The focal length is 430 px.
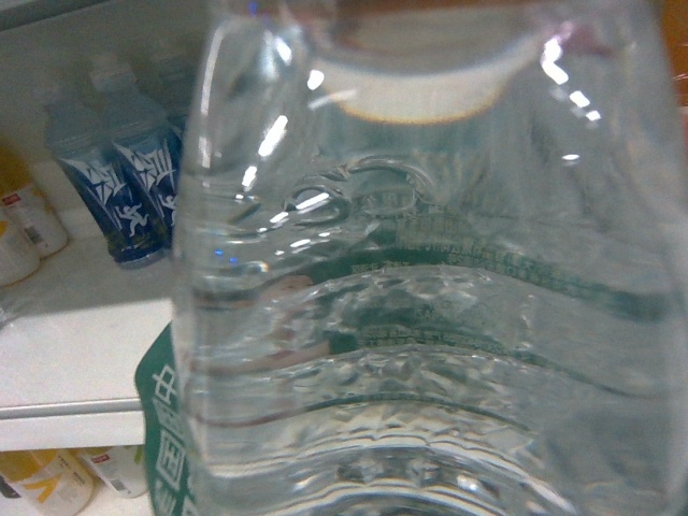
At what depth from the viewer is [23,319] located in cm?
48.1

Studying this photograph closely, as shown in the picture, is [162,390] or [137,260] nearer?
[162,390]

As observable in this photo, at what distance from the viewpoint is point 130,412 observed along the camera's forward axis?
32.2cm

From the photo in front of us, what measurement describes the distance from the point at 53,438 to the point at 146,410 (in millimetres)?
316

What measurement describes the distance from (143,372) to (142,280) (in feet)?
1.402

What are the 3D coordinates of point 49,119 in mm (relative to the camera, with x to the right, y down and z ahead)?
(-334, -164, 470)

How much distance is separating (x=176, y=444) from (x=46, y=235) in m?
0.652

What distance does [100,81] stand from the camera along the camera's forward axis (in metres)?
0.477

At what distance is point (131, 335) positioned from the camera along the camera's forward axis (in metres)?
0.405

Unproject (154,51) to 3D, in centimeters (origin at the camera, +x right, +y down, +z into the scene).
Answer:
(-22.5, -24.7, 48.4)

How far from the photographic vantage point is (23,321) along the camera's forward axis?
1.563 ft

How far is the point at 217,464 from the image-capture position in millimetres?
109

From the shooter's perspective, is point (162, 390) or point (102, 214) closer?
point (162, 390)

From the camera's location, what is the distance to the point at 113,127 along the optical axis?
46.4cm

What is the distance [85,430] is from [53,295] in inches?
10.12

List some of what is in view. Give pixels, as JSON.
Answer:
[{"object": "clear ribbed water bottle", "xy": [430, 324]}]

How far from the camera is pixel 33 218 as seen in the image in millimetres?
596
